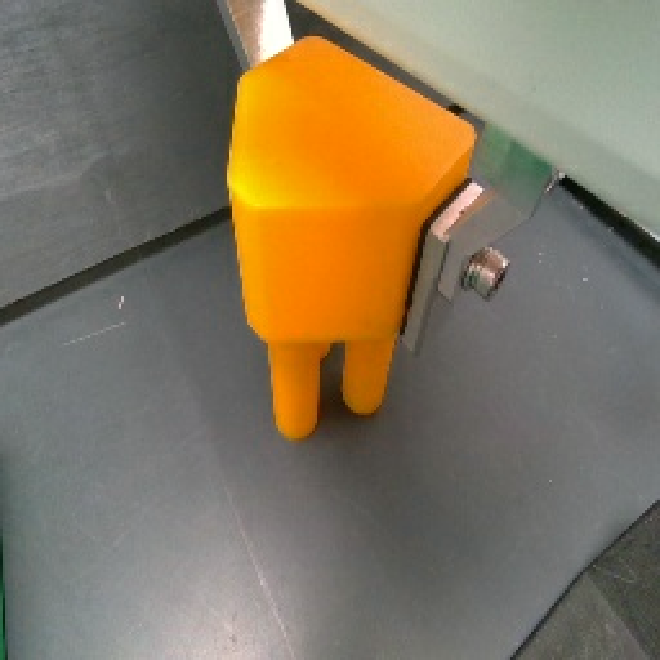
Which of the point at (627, 331) and the point at (274, 563) is the camera farther from? Answer in a sentence.
When the point at (627, 331) and the point at (274, 563) are compared by camera distance, the farther is the point at (627, 331).
How far off is the point at (212, 516) from whoever took this picture? Answer in a sentence.
The camera sees the point at (212, 516) at a depth of 158 mm.
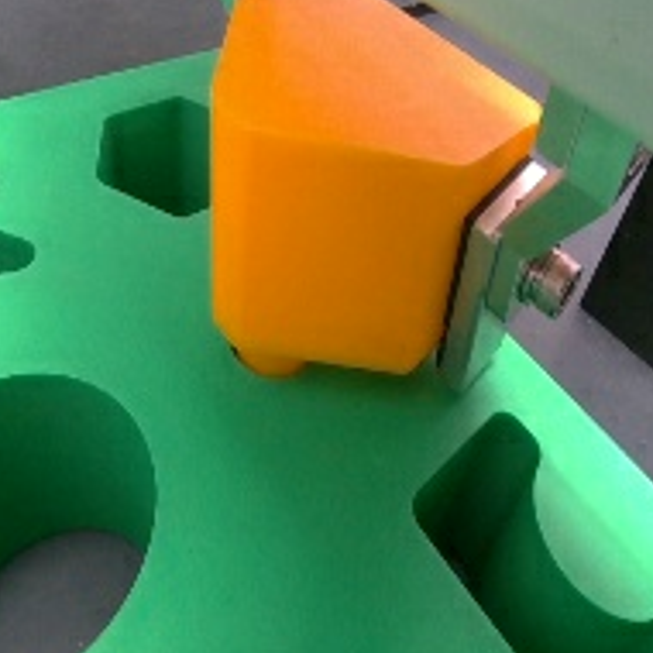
Which of the point at (280, 393) and the point at (575, 197) is the camera farther from? Answer in a sentence.
When the point at (280, 393) and the point at (575, 197) are compared by camera distance, the farther is the point at (280, 393).
How far off is the point at (84, 341) from whoever took this picture? Answer in a sentence.
The camera sees the point at (84, 341) at a depth of 133 mm.
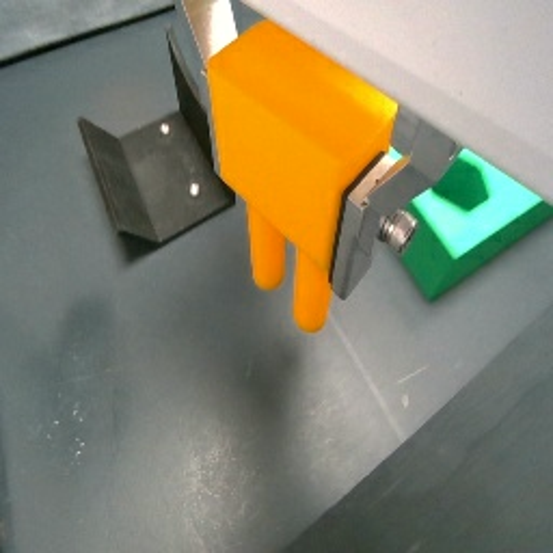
Which of the point at (430, 459) and the point at (22, 363) is the camera farther from? Answer in a sentence.
When the point at (430, 459) and the point at (22, 363) are compared by camera distance, the farther is the point at (22, 363).
How far off is the point at (441, 448) from whoever took this picture? Answer in a sentence.
The camera sees the point at (441, 448) at a depth of 212 mm.
